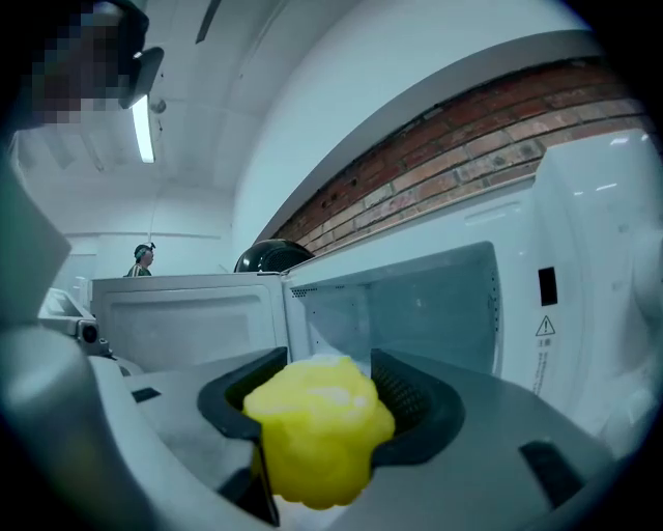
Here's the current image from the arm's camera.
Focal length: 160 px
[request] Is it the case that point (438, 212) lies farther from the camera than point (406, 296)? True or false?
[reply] False
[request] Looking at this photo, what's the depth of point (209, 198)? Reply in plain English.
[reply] 2.346 m.
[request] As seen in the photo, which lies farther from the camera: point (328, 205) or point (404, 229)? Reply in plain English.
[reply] The farther one is point (328, 205).
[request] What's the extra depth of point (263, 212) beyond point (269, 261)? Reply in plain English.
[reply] It's 0.631 m deeper.
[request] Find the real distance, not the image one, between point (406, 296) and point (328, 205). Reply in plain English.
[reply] Looks like 0.495 m.
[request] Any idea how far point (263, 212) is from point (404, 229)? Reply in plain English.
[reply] 1.087 m or so.
